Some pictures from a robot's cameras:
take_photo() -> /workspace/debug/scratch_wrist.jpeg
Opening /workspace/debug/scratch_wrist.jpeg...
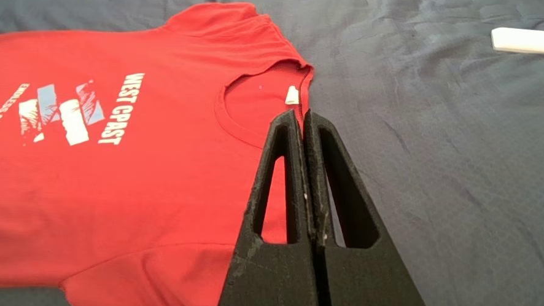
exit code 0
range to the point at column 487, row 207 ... 36.8 cm
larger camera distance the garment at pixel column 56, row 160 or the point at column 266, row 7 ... the point at column 266, row 7
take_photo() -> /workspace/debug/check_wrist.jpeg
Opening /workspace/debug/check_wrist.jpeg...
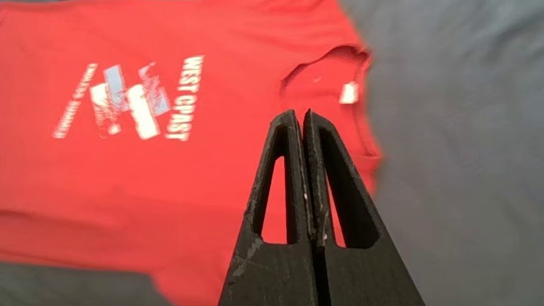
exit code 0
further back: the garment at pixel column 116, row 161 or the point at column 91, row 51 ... the point at column 91, row 51
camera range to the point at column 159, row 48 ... 57.5 cm
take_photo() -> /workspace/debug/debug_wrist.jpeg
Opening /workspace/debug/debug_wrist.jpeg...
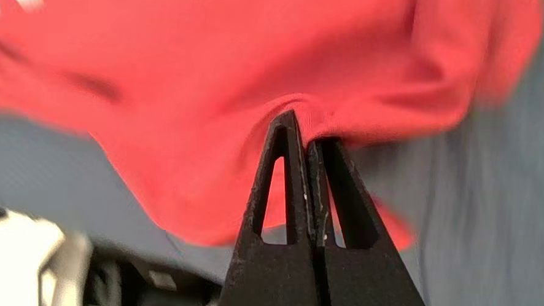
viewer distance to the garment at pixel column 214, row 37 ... 18.6 cm
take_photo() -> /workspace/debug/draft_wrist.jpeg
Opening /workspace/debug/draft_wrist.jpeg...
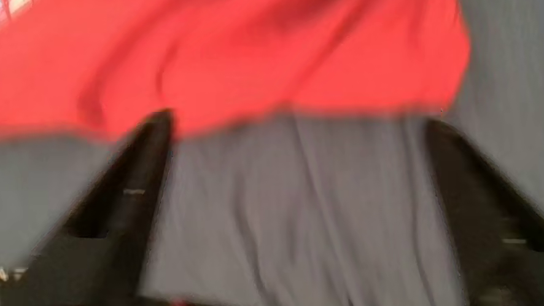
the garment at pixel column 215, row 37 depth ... 22.6 cm
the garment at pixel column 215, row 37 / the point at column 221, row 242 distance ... 12.7 cm
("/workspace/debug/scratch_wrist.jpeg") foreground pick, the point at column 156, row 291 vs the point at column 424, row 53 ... the point at column 156, row 291
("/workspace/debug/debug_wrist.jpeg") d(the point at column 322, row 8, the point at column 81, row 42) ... 13.5 cm
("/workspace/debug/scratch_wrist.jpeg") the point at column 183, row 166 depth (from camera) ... 40.9 cm
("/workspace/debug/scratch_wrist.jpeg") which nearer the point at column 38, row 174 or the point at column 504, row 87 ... the point at column 38, row 174
